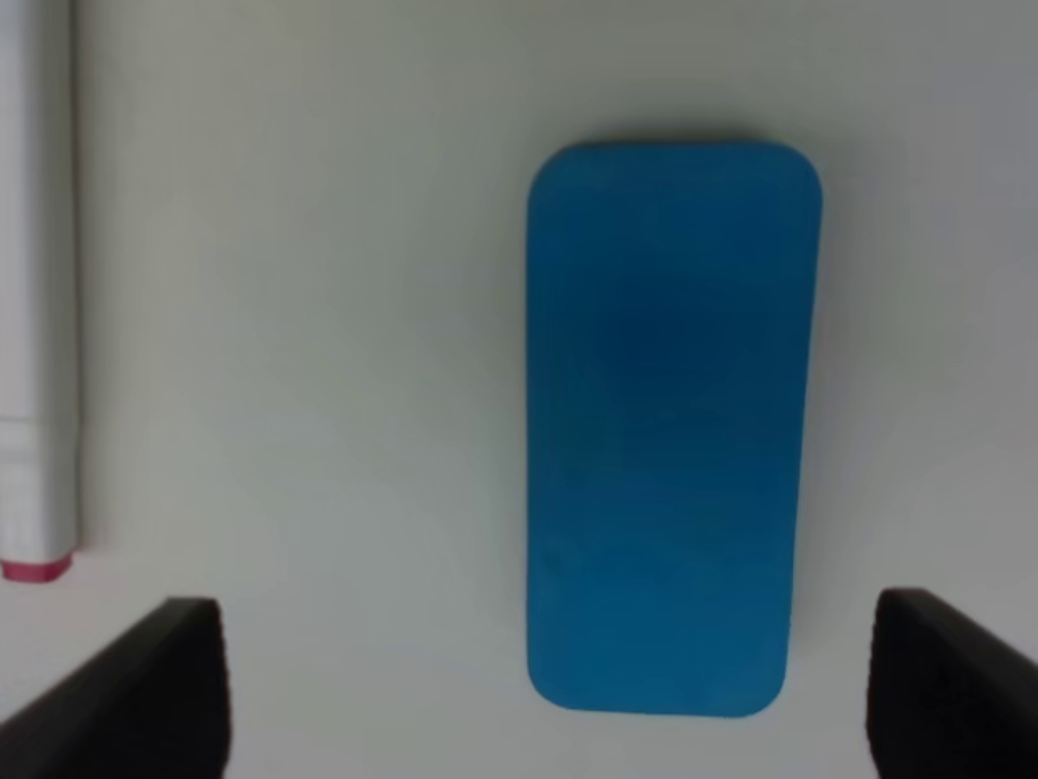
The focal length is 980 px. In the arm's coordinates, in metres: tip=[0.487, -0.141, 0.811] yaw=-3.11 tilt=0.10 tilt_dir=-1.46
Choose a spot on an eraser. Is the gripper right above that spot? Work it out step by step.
Eraser: pixel (673, 421)
Going straight down, the gripper lands at: (545, 464)
Error right in the image ≈ 0.023 m
Error up in the image ≈ 0.008 m
Image right, in the arm's axes = (cos(yaw), sin(yaw)) = (cos(-3.11), sin(-3.11)) = (-1.000, -0.032)
Image up, in the arm's axes = (-sin(yaw), cos(yaw)) = (0.032, -1.000)
Move = error right · image right + error up · image up = 0.023 · (-1.000, -0.032) + 0.008 · (0.032, -1.000) = (-0.023, -0.009) m
New position = tip + move = (0.487, -0.141) + (-0.023, -0.009) = (0.464, -0.150) m
Length of the move = √((-0.023)² + (-0.009)²) = 0.025 m
Lined up (within 0.02 m)? 0.025 ≥ 0.02, so no
